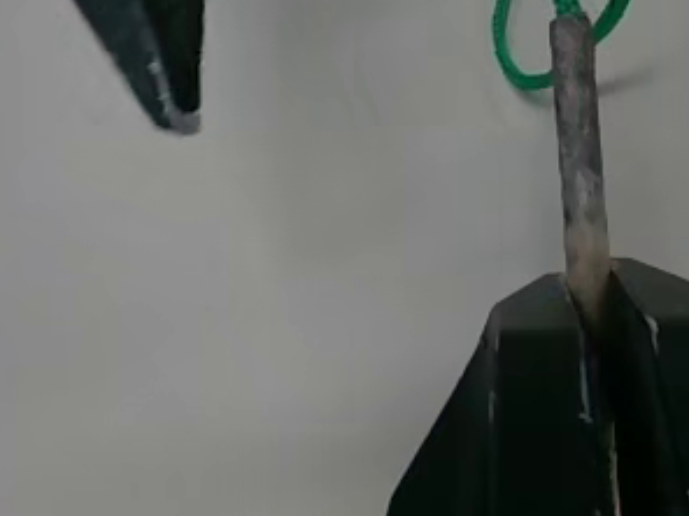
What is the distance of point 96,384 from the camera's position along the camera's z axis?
15.8 centimetres

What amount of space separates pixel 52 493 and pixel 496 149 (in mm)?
91

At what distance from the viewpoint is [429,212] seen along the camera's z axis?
0.152m

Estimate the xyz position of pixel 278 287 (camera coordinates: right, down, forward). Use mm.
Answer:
(-10, 5, 155)

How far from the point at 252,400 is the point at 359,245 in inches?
1.19

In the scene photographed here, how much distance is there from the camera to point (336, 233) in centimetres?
15.5

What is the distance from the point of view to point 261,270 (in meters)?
0.156

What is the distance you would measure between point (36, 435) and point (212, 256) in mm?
40

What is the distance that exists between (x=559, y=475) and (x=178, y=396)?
3.98 inches

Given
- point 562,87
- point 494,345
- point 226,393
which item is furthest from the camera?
point 226,393

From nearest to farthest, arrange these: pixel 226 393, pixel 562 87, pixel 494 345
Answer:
1. pixel 494 345
2. pixel 562 87
3. pixel 226 393

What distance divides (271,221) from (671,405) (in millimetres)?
99

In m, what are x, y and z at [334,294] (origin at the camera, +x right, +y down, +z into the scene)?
(-0.001, 0.006, 0.153)

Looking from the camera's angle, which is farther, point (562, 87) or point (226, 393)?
point (226, 393)

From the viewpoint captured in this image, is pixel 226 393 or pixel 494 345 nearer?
pixel 494 345

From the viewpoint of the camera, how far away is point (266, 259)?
156 millimetres

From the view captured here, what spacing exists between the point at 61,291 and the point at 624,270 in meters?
0.105

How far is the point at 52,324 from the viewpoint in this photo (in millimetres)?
162

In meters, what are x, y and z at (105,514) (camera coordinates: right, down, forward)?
(-0.037, 0.040, 0.153)

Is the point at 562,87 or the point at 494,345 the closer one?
the point at 494,345

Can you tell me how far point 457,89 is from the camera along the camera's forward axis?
15.6 cm

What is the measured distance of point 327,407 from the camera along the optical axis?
0.149 meters

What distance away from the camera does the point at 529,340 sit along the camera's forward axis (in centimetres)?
7.4
